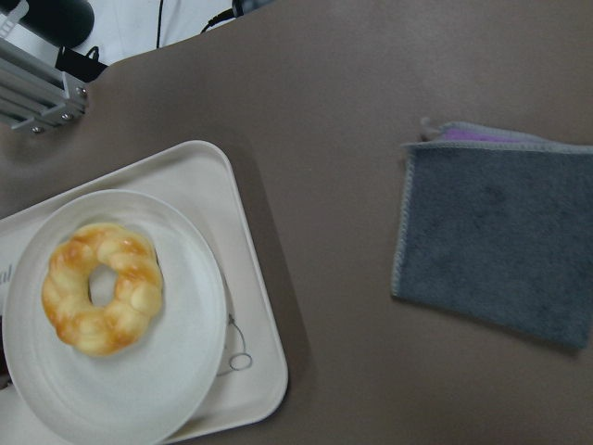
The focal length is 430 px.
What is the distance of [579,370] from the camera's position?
0.285m

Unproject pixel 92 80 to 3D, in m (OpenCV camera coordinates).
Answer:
(-0.205, -0.141, 0.428)

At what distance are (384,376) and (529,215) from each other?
0.154m

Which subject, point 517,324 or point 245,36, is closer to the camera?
point 517,324

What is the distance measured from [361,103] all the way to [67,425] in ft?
1.181

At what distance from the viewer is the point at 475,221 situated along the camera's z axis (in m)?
0.305

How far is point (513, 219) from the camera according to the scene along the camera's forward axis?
29.7 cm

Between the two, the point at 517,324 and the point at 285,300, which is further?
the point at 285,300

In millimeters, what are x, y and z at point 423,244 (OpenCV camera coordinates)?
(92, 17, 314)

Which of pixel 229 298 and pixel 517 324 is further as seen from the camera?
pixel 229 298

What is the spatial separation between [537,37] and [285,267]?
0.838 ft

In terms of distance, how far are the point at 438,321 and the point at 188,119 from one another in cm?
26.3

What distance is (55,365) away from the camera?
1.239 ft

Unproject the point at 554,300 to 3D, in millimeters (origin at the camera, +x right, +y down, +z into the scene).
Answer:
(174, 54, 290)

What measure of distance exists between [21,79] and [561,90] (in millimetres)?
432

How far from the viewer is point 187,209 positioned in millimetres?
365

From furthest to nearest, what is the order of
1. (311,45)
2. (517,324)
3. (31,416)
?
(31,416) → (311,45) → (517,324)

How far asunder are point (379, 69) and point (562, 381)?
0.853 feet

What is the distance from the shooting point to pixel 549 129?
11.98 inches

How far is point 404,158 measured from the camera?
32.8 cm

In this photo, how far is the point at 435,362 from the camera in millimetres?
307

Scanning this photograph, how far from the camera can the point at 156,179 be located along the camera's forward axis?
375 millimetres

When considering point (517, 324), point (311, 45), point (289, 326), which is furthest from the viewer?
point (311, 45)
